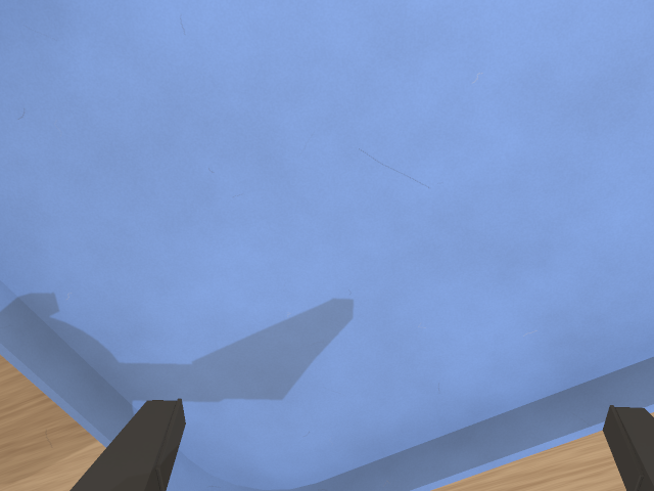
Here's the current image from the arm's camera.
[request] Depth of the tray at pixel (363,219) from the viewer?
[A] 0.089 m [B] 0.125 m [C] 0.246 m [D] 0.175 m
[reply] C
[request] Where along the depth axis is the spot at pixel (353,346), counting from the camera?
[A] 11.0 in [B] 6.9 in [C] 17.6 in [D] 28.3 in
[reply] A
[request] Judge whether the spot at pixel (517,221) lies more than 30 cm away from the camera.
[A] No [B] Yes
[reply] A
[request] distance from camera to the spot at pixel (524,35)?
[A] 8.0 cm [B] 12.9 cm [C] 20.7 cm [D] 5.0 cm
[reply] C
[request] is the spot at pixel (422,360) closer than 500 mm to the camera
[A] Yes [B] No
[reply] A
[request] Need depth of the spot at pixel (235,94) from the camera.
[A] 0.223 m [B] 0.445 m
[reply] A
